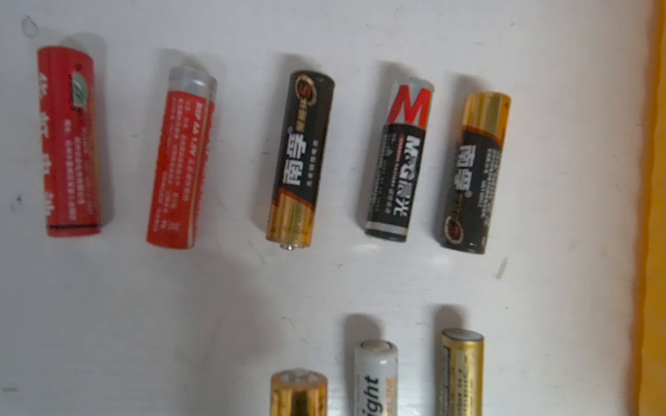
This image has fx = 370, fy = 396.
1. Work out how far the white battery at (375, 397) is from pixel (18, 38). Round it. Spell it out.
Fifteen centimetres
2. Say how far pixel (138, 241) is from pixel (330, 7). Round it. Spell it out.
Nine centimetres
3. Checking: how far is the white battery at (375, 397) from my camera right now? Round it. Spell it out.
Eleven centimetres
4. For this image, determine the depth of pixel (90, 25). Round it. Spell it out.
Eleven centimetres
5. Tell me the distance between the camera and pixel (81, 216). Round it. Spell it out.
Nine centimetres
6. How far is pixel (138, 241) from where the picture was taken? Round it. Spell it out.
Eleven centimetres
